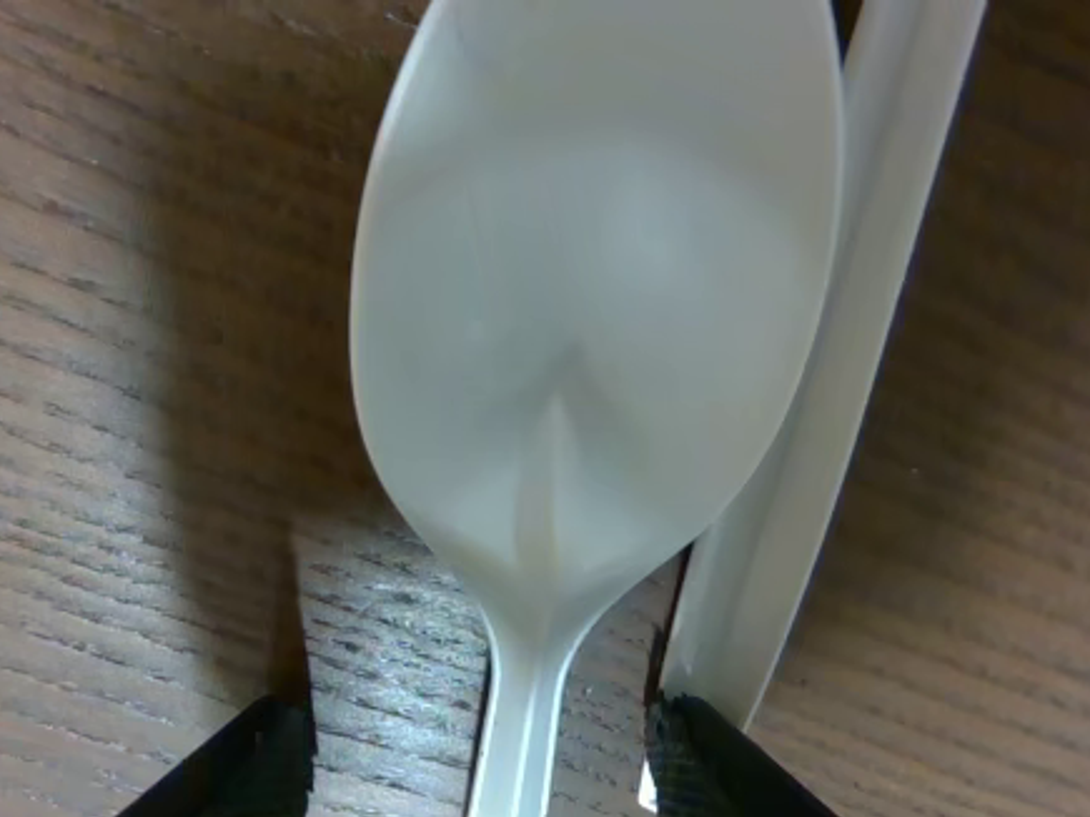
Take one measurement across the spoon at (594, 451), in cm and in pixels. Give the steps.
Actual size ≈ 3.6 cm
Edge pixels: (369, 451), (763, 451)
Size in pixels = 763 - 369 = 394 px
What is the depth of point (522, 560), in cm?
8.0
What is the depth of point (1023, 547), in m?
0.089
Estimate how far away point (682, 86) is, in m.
0.064
